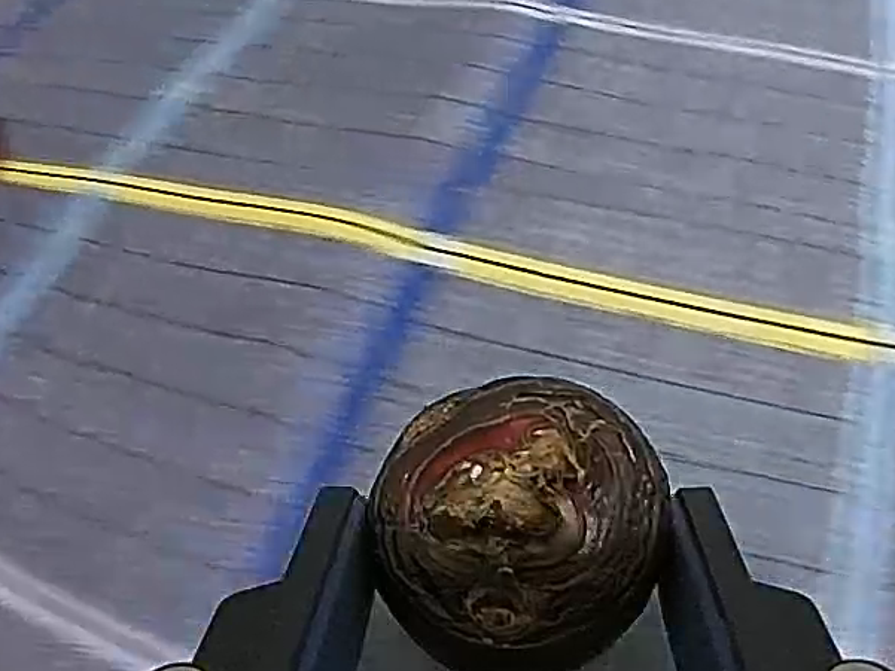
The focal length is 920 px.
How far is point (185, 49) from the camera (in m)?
0.284
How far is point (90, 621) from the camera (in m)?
0.153
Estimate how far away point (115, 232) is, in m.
0.225
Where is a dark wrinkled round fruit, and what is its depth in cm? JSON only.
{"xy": [521, 493], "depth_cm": 10.4}
